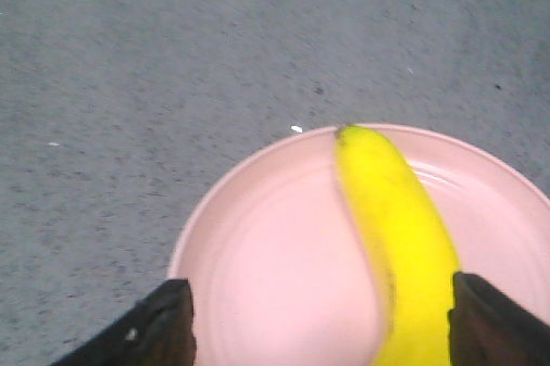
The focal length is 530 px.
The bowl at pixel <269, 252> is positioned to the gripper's left.
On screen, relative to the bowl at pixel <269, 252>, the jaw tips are lower.
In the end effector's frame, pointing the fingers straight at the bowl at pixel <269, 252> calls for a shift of 0.025 m left and 0.061 m down.
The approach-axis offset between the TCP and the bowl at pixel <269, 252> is 0.158 m.
